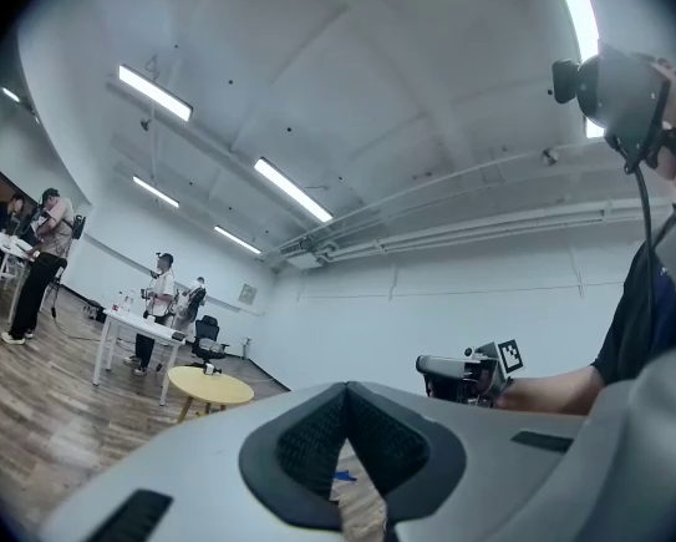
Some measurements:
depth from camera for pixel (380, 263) 11.4 ft.
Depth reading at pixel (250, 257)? 19.5 ft.
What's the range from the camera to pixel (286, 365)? 13.0 ft.
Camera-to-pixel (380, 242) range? 9.2 ft.
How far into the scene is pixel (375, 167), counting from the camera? 9.1 ft.
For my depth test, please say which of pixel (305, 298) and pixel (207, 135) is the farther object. Pixel (305, 298).
